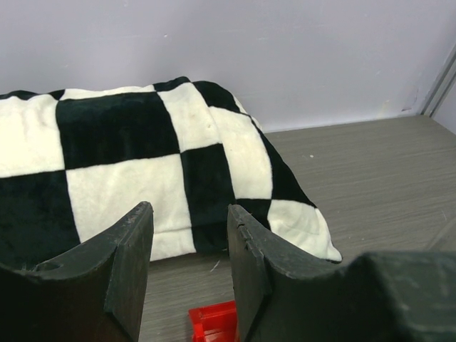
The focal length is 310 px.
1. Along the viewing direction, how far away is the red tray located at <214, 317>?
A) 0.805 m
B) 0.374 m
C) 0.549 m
B
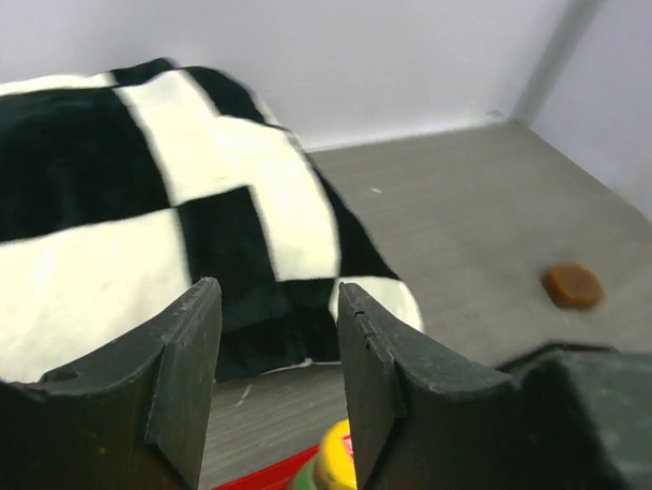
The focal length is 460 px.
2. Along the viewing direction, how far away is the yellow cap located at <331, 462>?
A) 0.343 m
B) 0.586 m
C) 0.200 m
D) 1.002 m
C
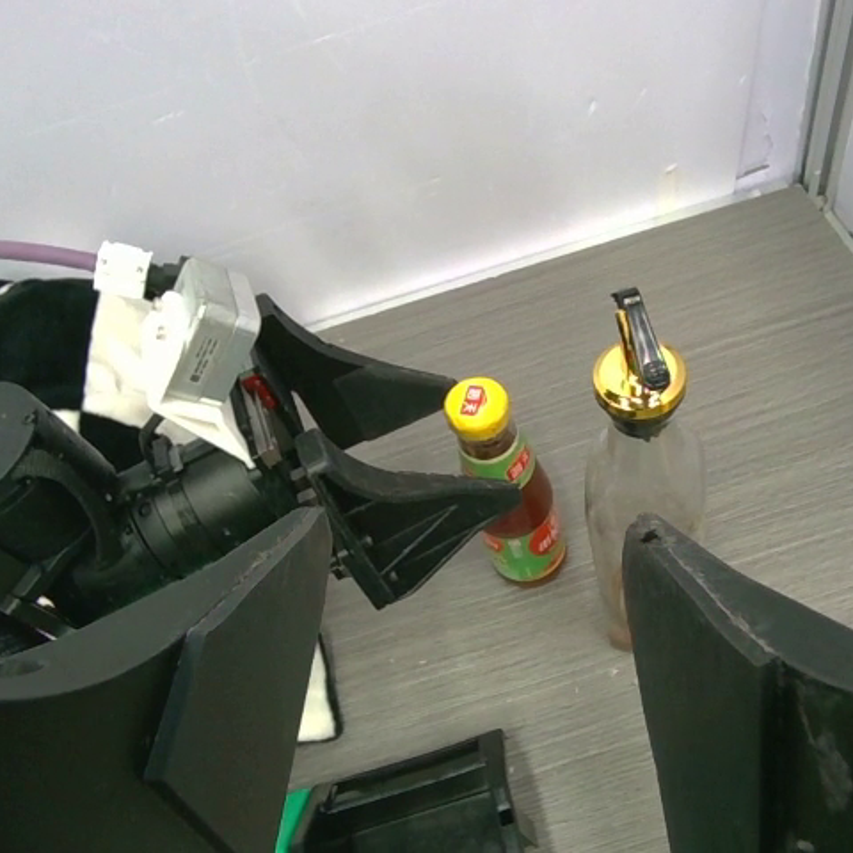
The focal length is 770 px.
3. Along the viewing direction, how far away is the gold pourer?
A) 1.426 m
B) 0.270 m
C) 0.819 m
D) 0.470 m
B
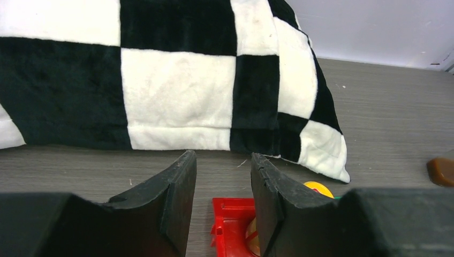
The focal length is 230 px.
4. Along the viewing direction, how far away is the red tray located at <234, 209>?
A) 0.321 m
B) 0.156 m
A
